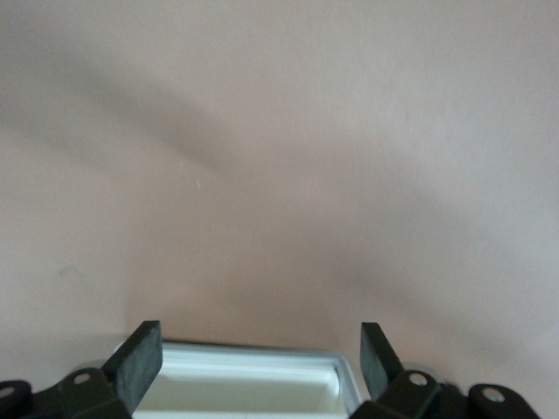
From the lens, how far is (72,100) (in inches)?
10.95

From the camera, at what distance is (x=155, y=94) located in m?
0.282

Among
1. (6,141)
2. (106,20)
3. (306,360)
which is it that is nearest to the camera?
(106,20)

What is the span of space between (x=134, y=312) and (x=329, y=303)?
22.8 cm

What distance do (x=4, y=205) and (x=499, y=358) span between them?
2.099 feet

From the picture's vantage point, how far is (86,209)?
1.058 feet

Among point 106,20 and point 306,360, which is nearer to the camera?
point 106,20

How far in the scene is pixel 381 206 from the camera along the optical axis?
351mm

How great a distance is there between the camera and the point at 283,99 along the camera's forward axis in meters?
0.293

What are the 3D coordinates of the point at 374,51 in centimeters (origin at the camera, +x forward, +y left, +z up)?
(28.2, -7.7, 13.5)

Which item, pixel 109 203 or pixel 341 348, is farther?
pixel 341 348

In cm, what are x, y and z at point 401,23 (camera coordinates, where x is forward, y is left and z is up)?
(27.4, -9.7, 15.5)

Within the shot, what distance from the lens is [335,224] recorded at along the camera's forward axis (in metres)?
0.356

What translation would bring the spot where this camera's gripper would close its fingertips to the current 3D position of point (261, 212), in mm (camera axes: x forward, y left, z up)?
(177, 10, 63)

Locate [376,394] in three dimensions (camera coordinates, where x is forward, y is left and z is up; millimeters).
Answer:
(120, -34, -65)

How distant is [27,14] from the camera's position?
249 mm

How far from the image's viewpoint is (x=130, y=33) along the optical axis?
0.854 feet

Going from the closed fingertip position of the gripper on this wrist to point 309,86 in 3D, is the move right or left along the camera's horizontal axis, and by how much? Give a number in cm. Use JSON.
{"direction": "right", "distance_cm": 3.4}

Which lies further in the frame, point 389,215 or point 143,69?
point 389,215

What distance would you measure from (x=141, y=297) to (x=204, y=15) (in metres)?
0.291

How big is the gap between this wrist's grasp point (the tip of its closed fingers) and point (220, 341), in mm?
282

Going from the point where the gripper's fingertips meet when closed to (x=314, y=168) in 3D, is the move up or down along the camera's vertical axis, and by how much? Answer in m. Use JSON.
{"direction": "up", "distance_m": 0.106}

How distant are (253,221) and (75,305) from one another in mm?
225

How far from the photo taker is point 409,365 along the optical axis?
1.561 ft

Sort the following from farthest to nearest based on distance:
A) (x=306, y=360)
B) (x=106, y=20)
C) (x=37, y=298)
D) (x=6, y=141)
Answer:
(x=306, y=360) → (x=37, y=298) → (x=6, y=141) → (x=106, y=20)

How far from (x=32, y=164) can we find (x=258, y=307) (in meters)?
0.269

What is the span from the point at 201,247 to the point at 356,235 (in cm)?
16.6
